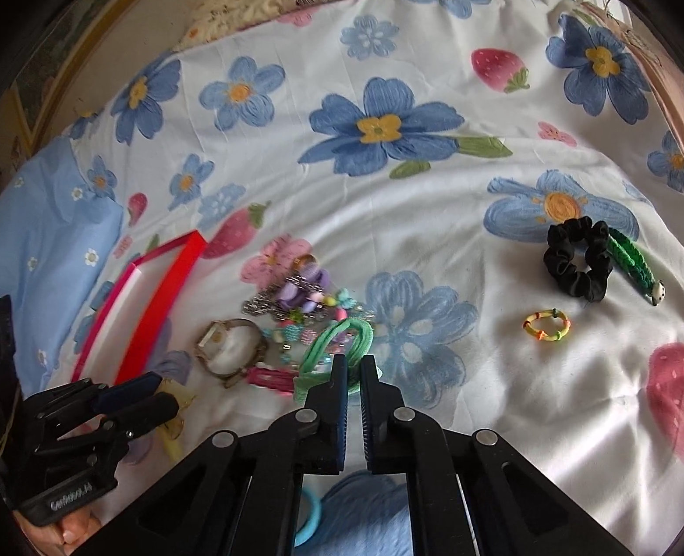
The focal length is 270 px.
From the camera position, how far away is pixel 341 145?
0.428 metres

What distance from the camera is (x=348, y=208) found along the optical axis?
0.296 metres

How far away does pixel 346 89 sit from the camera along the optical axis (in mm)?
423

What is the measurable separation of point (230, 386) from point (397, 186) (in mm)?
268

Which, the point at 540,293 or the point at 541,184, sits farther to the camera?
the point at 541,184

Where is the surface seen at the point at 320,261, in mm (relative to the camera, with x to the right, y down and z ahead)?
(-20, -16, 255)

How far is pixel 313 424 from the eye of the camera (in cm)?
7.2

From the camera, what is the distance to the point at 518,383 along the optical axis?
0.124 m

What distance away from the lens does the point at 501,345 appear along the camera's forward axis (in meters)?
0.145

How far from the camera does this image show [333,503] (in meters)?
0.101

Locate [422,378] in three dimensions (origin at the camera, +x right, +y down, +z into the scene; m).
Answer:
(0.049, 0.061, 0.152)

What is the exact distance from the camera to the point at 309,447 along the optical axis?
0.220ft

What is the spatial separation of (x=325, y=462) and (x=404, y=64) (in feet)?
1.862

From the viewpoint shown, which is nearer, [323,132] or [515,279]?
[515,279]

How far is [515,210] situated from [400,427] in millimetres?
233

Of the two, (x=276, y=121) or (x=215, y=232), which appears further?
(x=276, y=121)

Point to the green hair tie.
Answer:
(340,340)

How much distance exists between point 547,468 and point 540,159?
358 mm
